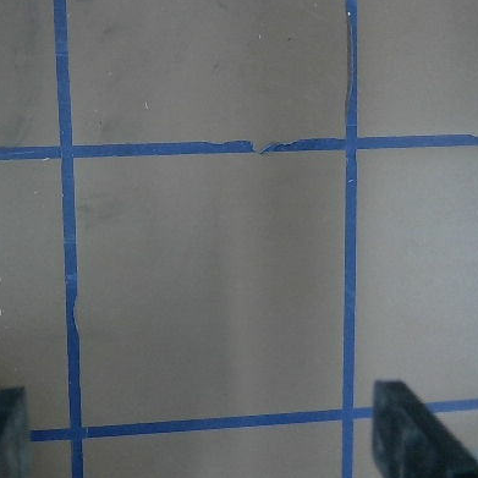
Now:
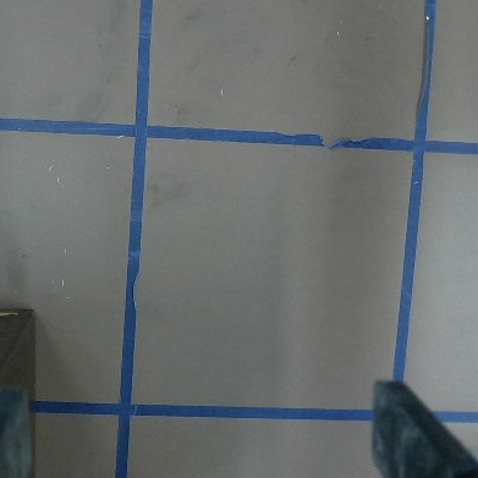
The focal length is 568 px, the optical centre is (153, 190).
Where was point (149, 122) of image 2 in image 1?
[74, 142]
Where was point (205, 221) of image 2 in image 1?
[141, 238]
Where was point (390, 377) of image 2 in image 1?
[341, 375]
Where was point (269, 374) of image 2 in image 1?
[219, 385]
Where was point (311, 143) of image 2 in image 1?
[241, 150]
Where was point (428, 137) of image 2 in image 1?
[359, 134]
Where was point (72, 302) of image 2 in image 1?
[12, 331]
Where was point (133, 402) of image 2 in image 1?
[84, 425]
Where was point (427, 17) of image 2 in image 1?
[348, 13]
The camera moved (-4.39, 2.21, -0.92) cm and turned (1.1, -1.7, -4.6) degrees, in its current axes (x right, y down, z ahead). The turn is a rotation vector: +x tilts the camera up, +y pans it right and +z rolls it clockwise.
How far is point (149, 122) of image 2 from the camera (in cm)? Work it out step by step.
Same point in image 1: (74, 142)
Lens distortion: small
Corrected for the turn = (74, 142) rotated by (-1.1, 1.7, 4.6) degrees = (95, 148)
Disparity in x = 95 - 149 = -54 px
Pixels from centre = 95 - 153 = -58 px
Depth = (focal length * move right - pixels from centre * move ahead) / disparity = (568 * (-4.39) - (-58) * (-0.92)) / (-54) = (-2493.52 - 53.36) / (-54) = -2546.88 / (-54) = 47.2 cm
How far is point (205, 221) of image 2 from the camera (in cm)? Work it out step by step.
Same point in image 1: (141, 238)
Lens distortion: small
Corrected for the turn = (141, 238) rotated by (-1.1, 1.7, 4.6) degrees = (154, 249)
Disparity in x = 154 - 205 = -51 px
Pixels from centre = 154 - 153 = 1 px
Depth = (focal length * move right - pixels from centre * move ahead) / disparity = (568 * (-4.39) - 1 * (-0.92)) / (-51) = (-2493.52 - (-0.92)) / (-51) = -2492.6 / (-51) = 48.9 cm
